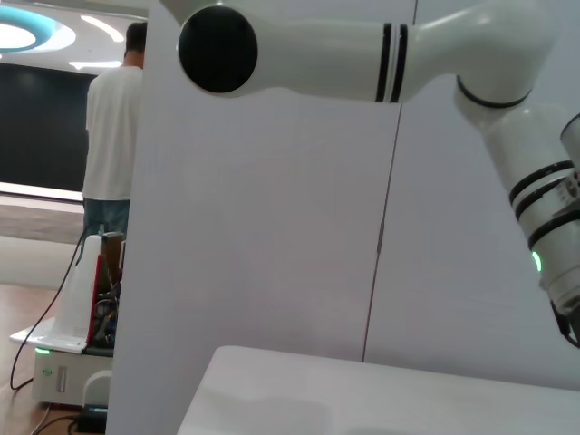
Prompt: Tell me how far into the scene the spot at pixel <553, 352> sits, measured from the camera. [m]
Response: I'd estimate 0.782 m.

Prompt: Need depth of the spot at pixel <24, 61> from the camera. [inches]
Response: It's 154.9 in away.

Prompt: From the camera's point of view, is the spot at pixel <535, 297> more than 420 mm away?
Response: yes

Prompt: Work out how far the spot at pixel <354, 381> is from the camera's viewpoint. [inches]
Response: Somewhere near 26.9 in.

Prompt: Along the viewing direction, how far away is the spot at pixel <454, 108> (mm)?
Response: Approximately 761 mm.

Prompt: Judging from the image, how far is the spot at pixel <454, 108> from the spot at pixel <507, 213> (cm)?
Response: That's roughly 16.4 cm.

